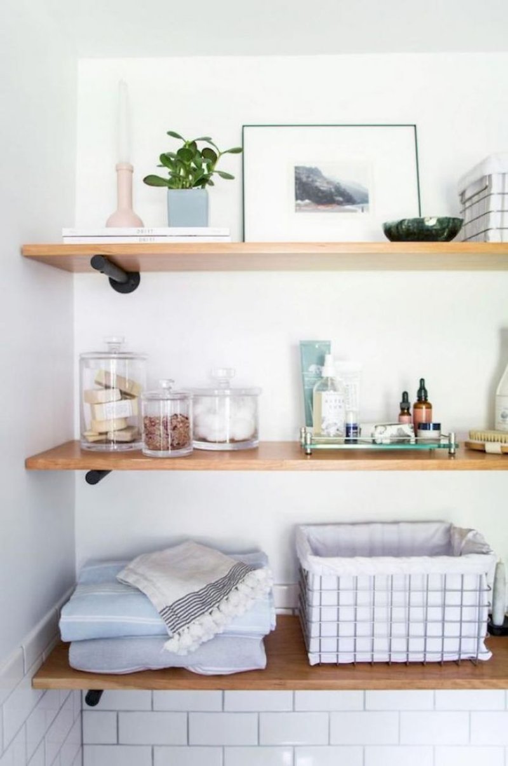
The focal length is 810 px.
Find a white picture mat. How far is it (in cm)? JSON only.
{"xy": [326, 150], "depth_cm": 176.8}
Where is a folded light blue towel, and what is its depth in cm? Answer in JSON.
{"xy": [138, 609], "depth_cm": 154.2}
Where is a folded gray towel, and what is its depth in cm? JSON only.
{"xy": [160, 658], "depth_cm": 152.1}
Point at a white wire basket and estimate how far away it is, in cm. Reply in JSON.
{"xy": [394, 592], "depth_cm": 156.8}
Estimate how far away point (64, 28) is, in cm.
166.8
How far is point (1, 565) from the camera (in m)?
1.432
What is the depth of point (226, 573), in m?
1.599
